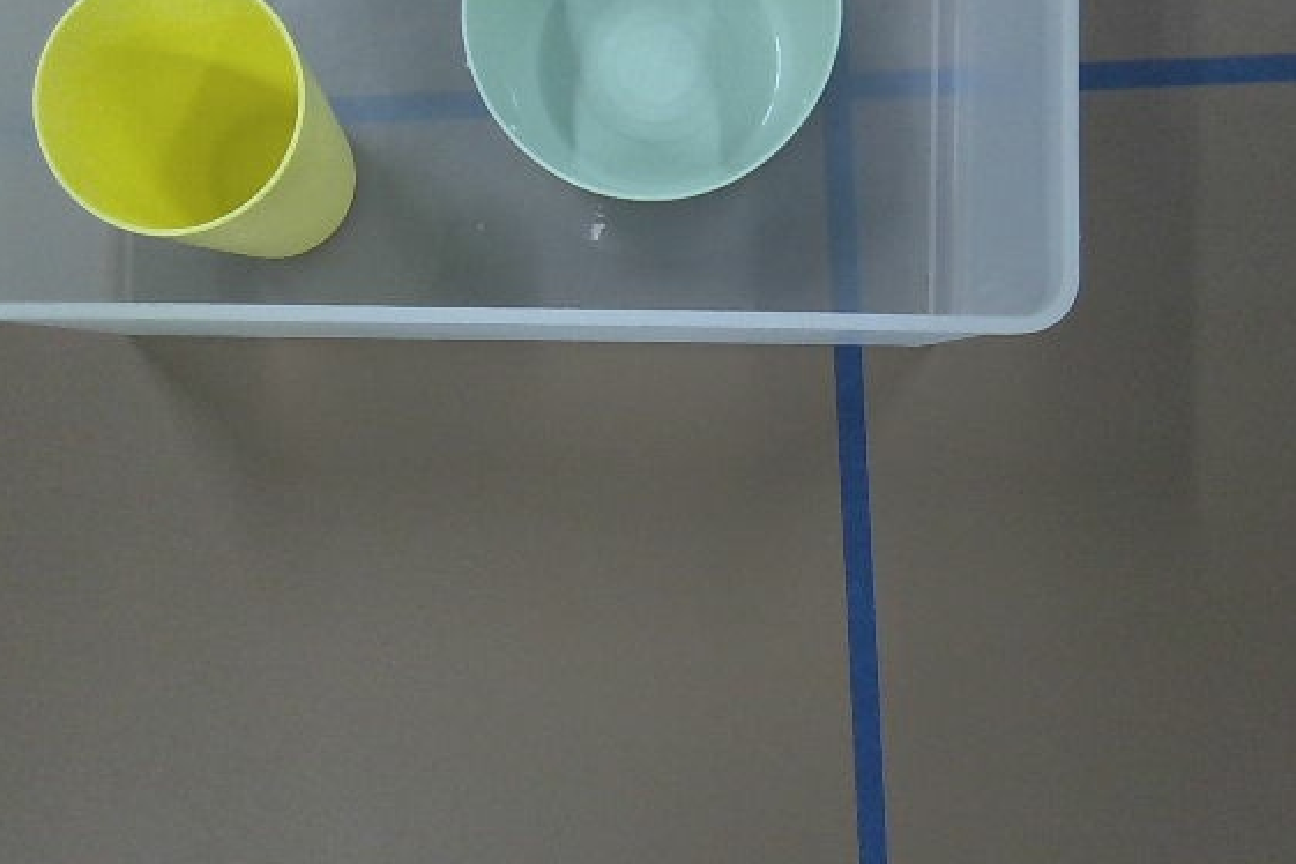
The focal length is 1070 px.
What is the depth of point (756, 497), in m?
0.383
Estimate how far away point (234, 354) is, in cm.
38.4
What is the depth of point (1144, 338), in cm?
38.3
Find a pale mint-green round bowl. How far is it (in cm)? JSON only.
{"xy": [652, 42], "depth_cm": 38.3}
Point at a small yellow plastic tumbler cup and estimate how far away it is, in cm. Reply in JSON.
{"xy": [185, 123], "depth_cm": 35.9}
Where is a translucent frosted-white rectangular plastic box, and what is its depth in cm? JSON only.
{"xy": [913, 220], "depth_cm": 38.4}
